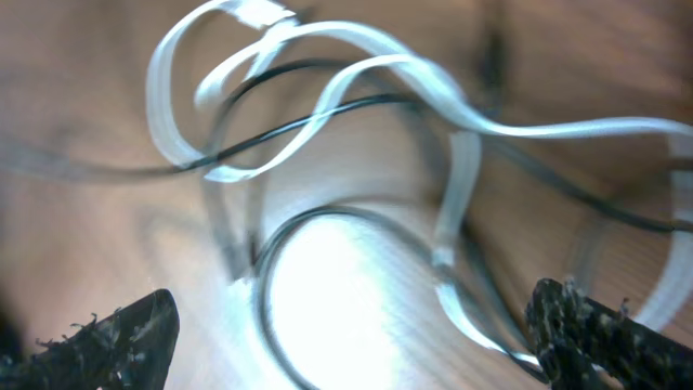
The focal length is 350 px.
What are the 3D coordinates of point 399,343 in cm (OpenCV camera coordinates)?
(3.1, 8.3, 19.3)

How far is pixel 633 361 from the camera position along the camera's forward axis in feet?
0.201

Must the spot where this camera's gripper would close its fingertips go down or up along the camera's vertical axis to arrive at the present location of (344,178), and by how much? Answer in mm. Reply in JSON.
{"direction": "up", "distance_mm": 44}

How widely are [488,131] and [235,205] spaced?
0.155 meters

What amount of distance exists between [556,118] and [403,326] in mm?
132

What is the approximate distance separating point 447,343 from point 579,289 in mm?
69

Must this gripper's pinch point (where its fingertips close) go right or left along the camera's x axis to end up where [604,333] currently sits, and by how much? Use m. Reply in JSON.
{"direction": "right", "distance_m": 0.051}

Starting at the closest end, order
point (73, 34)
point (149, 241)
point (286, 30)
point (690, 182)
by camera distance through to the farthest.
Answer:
point (690, 182) < point (286, 30) < point (149, 241) < point (73, 34)

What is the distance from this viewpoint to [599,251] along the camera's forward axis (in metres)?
0.164

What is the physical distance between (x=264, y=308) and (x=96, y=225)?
0.151m

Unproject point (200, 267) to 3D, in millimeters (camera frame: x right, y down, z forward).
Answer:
(-95, 49, 233)

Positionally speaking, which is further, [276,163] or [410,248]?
[276,163]

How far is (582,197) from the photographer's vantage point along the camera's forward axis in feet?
0.544

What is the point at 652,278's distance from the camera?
0.157m

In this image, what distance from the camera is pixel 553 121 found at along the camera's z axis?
0.169 metres

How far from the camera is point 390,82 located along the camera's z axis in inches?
7.62

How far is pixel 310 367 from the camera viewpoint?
209 mm

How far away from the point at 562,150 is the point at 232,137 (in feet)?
0.611

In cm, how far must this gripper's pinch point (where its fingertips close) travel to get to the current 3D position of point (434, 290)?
10.6

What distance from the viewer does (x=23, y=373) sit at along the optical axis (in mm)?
59

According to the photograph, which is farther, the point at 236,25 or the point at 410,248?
the point at 236,25

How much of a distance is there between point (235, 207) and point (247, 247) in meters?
0.027

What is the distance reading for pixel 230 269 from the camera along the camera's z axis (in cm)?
22.6

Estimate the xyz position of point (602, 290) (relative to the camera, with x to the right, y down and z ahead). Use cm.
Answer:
(12.2, 4.6, 16.3)

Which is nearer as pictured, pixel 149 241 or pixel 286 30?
pixel 286 30

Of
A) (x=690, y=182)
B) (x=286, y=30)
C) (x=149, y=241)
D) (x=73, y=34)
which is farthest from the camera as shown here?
(x=73, y=34)

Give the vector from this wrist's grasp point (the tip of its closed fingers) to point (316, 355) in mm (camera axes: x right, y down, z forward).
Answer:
(-16, 61, 113)
